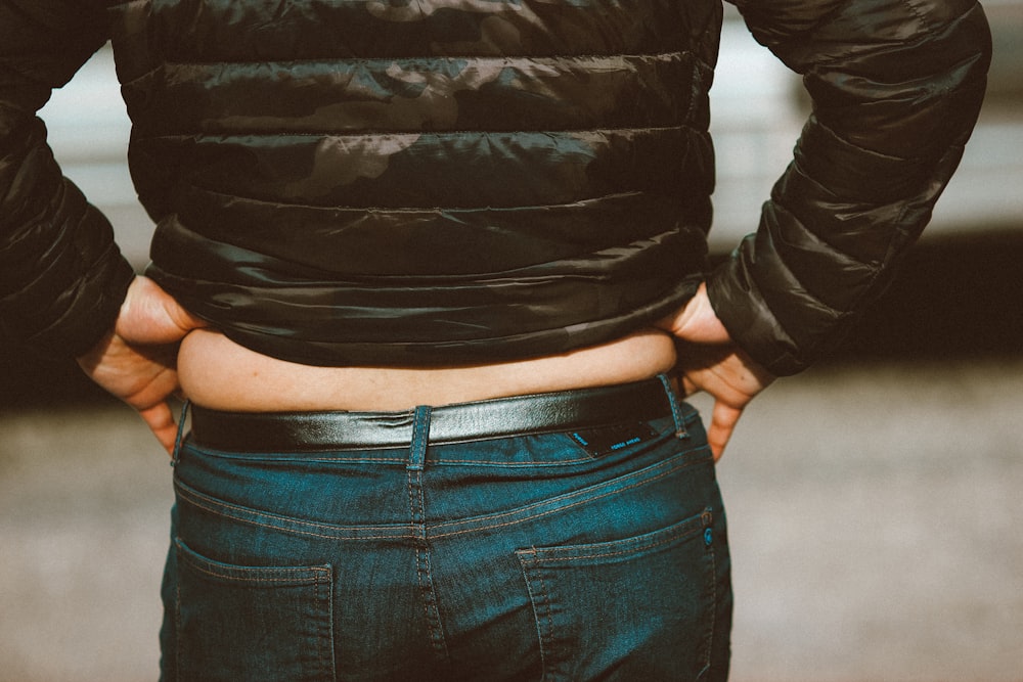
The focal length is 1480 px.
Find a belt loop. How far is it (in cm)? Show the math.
Location: (180, 434)
Edge pixels: (173, 465), (186, 400)
Apparent span = sqrt((186 - 173)^2 + (465 - 400)^2) = 66 px
Physical span: about 4.8 cm
Depth = focal length * physical span / apparent span = 1480 * 4.8 / 66 = 107.6 cm
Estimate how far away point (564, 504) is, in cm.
96.4
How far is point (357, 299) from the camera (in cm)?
97.9
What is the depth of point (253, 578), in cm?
96.0
